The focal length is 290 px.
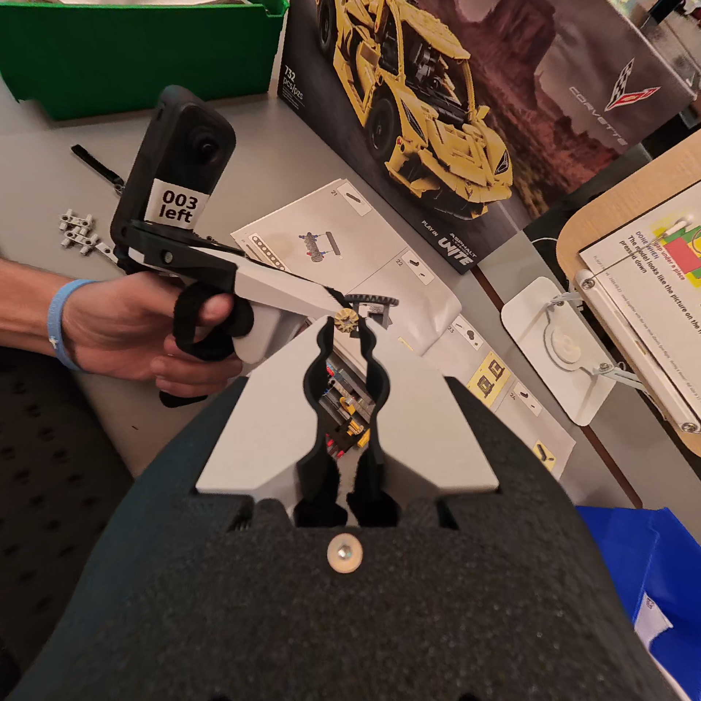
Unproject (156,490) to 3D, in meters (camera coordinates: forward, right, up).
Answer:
(0.063, -0.042, -0.030)

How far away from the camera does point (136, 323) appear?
188mm

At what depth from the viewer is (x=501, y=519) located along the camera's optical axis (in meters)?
0.058

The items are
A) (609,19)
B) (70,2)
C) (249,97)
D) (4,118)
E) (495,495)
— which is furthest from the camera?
(249,97)

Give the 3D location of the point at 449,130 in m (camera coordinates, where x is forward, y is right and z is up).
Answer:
(0.335, 0.112, 0.250)

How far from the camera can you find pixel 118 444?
0.257 m

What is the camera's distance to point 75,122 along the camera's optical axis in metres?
0.319

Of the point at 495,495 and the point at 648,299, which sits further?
the point at 648,299

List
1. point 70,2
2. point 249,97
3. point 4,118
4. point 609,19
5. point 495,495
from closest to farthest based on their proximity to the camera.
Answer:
point 495,495, point 609,19, point 70,2, point 4,118, point 249,97

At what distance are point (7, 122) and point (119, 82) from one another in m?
0.115

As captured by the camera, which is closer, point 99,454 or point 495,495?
point 495,495

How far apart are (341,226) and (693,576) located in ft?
1.983

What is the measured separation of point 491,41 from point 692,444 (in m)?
0.476

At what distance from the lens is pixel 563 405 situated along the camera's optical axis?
454 mm

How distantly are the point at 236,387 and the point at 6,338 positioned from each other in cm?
23.6

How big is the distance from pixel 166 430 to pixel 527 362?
0.486 m

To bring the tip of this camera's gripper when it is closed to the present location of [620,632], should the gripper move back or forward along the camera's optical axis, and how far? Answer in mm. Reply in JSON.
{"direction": "back", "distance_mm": 108}

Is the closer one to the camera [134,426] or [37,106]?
[134,426]

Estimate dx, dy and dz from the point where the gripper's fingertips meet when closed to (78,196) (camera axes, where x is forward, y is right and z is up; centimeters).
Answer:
(14.8, -27.7, 14.2)

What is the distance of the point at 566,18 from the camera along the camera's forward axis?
23.6 cm

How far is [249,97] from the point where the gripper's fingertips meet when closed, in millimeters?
450

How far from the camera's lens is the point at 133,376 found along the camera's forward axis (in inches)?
8.51

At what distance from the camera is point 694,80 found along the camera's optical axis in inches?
9.44

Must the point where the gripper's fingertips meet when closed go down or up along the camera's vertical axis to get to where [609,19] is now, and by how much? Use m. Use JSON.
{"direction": "up", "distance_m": 0.238}

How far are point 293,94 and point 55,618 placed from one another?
594mm

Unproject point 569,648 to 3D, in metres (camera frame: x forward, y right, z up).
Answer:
(0.040, 0.030, -0.040)

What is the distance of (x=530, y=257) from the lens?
1.746 feet
